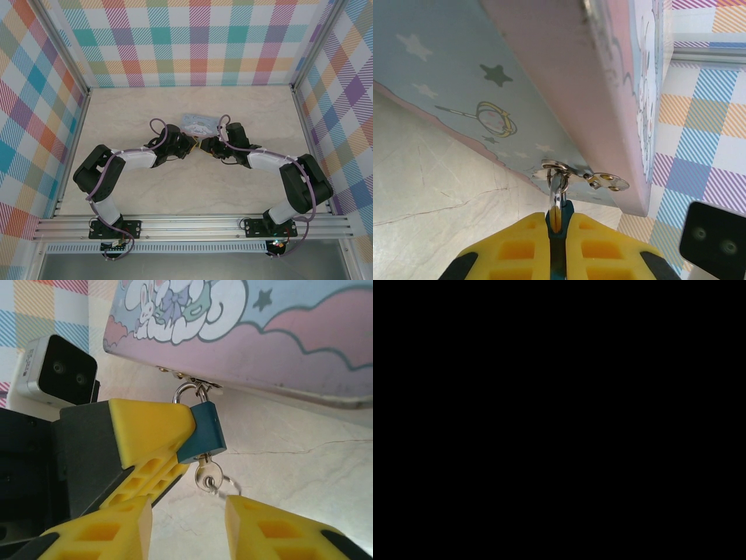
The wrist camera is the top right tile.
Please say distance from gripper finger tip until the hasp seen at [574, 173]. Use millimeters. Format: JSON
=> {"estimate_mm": 23}
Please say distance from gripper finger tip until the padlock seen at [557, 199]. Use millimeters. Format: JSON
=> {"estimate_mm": 17}
